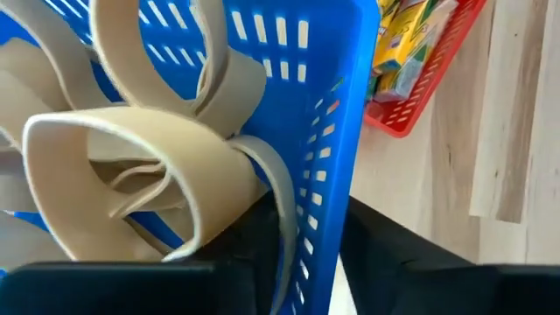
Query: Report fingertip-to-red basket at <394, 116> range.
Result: About 6.2 inches
